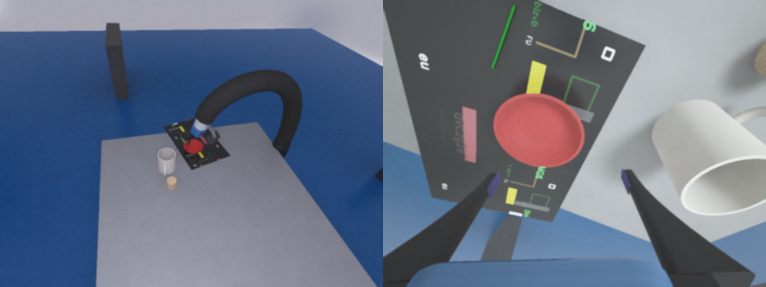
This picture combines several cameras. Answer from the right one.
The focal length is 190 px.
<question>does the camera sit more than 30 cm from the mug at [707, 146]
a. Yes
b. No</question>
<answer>b</answer>
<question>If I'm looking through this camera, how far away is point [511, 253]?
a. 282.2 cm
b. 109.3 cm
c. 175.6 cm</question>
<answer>c</answer>
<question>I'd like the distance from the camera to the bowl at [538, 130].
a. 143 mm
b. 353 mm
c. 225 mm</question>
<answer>c</answer>
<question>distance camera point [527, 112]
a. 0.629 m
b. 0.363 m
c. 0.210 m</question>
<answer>c</answer>
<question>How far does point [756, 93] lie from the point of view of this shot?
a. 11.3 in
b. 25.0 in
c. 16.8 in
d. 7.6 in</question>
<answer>d</answer>
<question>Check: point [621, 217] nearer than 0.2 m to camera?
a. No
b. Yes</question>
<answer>a</answer>
